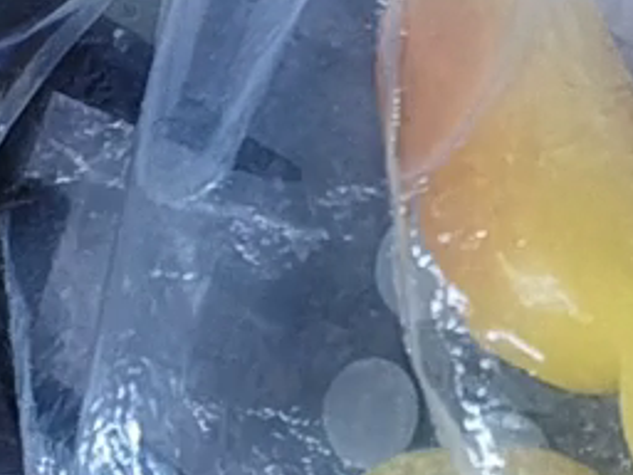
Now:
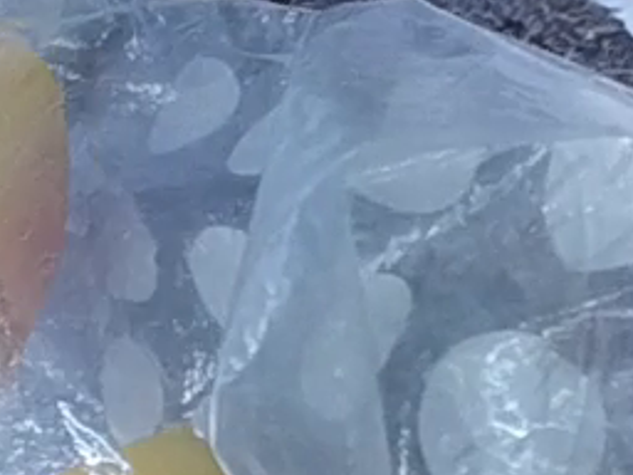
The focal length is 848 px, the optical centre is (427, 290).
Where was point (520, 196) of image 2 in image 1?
out of view
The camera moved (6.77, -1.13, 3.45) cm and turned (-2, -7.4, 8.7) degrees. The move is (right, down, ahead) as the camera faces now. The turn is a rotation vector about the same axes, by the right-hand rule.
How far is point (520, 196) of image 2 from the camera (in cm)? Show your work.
In image 1: out of view, so can't triangulate
Estimated depth ≈ 12.3 cm
